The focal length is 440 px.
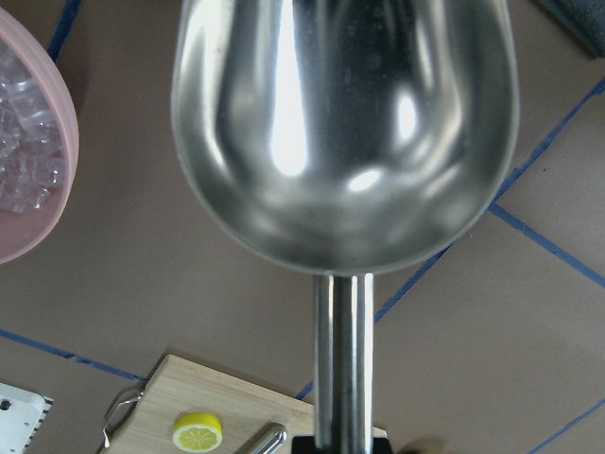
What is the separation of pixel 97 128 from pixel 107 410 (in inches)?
14.45

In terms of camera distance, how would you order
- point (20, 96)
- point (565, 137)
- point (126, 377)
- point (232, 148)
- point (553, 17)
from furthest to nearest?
point (126, 377) > point (565, 137) > point (553, 17) > point (20, 96) > point (232, 148)

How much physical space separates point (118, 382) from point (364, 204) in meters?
0.495

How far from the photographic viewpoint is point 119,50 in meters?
0.333

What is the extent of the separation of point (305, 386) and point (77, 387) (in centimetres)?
27.3

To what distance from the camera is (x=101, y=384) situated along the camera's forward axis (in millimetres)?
519

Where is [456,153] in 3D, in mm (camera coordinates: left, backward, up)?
(-48, -137, 23)

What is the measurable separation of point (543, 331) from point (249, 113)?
54.0 cm

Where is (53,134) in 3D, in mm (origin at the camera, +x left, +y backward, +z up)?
(169, -294, 61)

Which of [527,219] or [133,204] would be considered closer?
[133,204]

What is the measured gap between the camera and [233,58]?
0.136 metres

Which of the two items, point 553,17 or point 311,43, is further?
point 553,17

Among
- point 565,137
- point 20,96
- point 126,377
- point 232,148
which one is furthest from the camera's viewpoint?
point 126,377

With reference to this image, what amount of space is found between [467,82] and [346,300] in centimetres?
7.9

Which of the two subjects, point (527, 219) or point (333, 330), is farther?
point (527, 219)

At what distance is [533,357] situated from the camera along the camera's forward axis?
1.863 ft

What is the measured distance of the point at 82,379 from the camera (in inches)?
20.19

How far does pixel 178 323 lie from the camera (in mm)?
481

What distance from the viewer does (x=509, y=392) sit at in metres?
0.602

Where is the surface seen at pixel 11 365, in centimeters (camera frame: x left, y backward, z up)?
(33.0, -49.1, -15.8)

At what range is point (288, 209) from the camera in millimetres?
133

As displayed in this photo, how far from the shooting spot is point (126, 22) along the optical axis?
324 mm

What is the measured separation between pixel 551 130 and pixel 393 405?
15.56 inches
